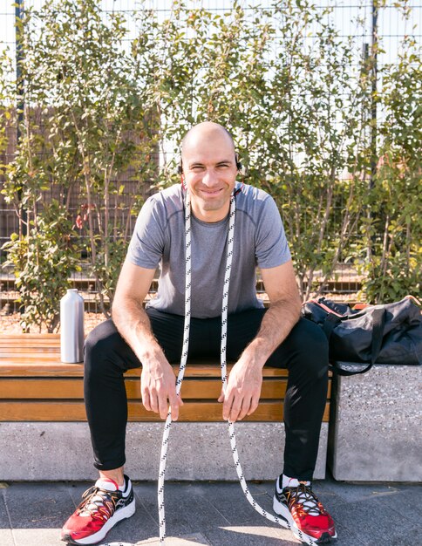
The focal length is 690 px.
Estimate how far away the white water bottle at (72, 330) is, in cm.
280.3
